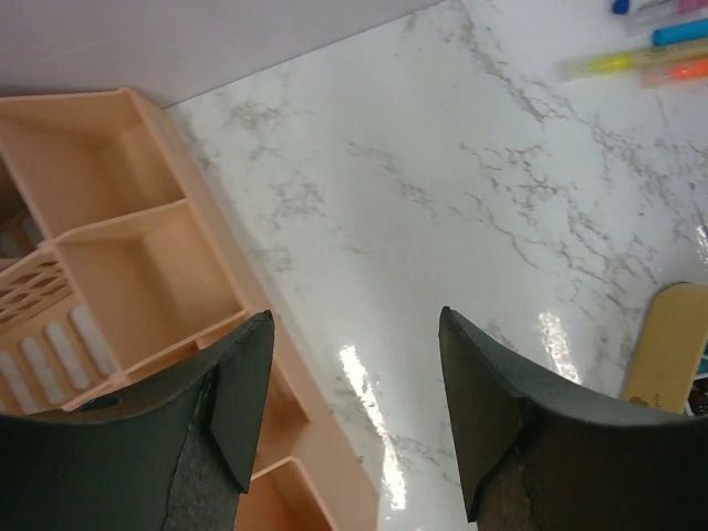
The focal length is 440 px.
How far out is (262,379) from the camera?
0.426ft

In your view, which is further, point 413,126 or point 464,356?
point 413,126

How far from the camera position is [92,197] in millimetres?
283

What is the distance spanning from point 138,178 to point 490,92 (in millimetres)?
258

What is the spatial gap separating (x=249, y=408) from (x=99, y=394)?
16.9 centimetres

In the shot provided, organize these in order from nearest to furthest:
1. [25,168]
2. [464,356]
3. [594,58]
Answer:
[464,356]
[25,168]
[594,58]

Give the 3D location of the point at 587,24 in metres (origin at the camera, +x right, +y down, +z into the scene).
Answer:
(0.152, -0.161, 0.286)

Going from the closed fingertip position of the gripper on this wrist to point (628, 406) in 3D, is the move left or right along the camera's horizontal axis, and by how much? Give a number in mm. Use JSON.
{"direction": "right", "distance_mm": 46}

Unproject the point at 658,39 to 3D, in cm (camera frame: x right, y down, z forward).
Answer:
(19.0, -14.5, 27.3)

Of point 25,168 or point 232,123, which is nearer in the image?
point 25,168

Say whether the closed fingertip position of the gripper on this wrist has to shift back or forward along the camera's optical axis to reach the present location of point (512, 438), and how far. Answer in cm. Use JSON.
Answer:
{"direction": "back", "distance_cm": 7.1}

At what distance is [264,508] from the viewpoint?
281mm

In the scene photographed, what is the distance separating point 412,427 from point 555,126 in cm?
22.8

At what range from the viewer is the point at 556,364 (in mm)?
292

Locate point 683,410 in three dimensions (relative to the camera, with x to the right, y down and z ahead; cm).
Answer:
(17.6, 7.8, 23.4)

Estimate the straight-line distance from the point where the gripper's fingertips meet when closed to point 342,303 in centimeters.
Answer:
15.7

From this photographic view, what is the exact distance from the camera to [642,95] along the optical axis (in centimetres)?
28.4

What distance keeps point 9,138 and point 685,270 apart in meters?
0.42

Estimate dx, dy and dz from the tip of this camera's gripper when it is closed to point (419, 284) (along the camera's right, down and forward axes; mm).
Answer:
(43, -6, 151)

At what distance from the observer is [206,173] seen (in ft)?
1.03

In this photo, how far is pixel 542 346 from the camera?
0.29 metres

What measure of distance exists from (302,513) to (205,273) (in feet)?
0.61

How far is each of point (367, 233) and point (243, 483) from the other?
0.695ft

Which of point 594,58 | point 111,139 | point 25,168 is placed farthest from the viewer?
point 111,139

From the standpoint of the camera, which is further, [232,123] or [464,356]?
[232,123]

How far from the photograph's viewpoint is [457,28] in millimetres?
295

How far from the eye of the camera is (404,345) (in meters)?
0.30
